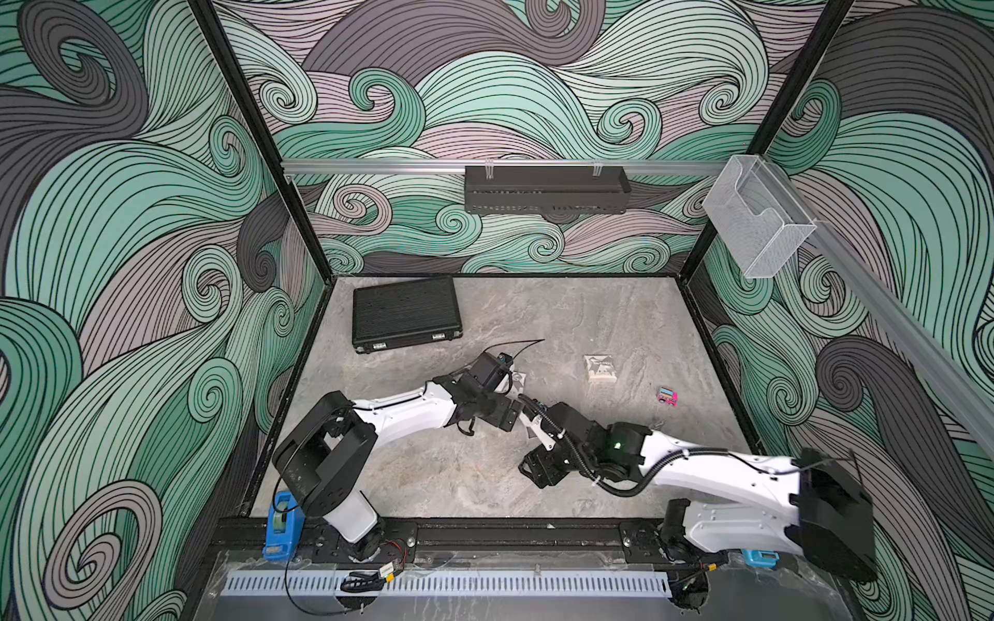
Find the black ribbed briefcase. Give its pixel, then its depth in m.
(418, 311), 1.047 m
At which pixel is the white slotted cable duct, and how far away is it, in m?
(233, 583), 0.708 m
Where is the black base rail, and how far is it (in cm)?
(417, 542), 75.1 cm
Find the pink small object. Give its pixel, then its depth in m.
(664, 395), 0.930 m
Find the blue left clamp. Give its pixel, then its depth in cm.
(284, 528), 73.3 cm
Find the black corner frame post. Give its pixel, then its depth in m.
(322, 261), 1.204 m
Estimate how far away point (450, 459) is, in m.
0.861
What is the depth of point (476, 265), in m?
1.258
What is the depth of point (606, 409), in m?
0.942
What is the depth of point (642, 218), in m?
1.120
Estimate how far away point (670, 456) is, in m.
0.521
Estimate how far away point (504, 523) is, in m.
0.780
